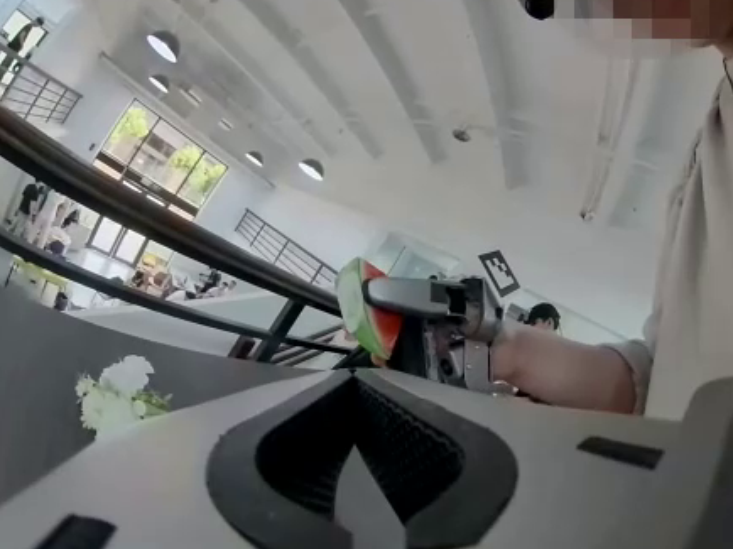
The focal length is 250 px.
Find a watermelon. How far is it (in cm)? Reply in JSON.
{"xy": [375, 326], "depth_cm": 22.5}
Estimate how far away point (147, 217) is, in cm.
45.2
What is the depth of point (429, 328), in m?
0.238
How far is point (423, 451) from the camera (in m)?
0.064
